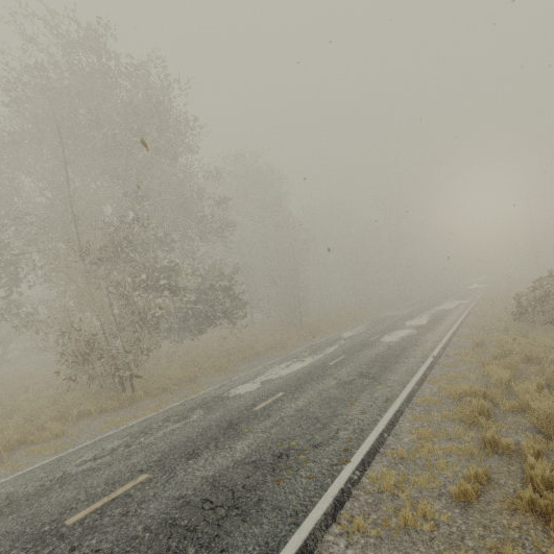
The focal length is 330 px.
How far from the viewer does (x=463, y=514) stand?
15.6ft

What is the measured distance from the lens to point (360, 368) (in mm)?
12473

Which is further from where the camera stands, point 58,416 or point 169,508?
point 58,416

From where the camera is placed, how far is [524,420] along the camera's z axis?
7.18 metres

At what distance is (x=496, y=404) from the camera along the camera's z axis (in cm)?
830

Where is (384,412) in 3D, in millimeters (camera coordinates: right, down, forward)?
(2757, 3486, 8382)

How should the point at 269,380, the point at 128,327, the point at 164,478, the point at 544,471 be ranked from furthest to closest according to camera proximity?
the point at 128,327 → the point at 269,380 → the point at 164,478 → the point at 544,471

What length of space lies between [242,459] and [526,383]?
709cm

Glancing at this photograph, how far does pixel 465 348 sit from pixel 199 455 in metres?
11.6

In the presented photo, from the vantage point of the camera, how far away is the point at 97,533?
516cm

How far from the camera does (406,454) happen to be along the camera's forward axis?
21.1ft

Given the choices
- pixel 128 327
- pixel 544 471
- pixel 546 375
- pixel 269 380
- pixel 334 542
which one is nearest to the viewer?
pixel 334 542

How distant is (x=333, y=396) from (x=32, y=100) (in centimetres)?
1899

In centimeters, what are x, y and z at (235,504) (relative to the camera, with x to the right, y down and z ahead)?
(-68, 375, 544)

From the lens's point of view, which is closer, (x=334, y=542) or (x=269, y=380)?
(x=334, y=542)

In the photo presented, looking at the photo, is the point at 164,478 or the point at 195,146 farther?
the point at 195,146

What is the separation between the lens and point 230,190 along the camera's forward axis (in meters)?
33.8

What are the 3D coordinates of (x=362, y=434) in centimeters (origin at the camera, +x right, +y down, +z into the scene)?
(193, 355, 736)

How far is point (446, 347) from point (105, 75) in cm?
1923

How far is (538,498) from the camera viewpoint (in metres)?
4.58

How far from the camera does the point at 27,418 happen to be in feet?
41.5
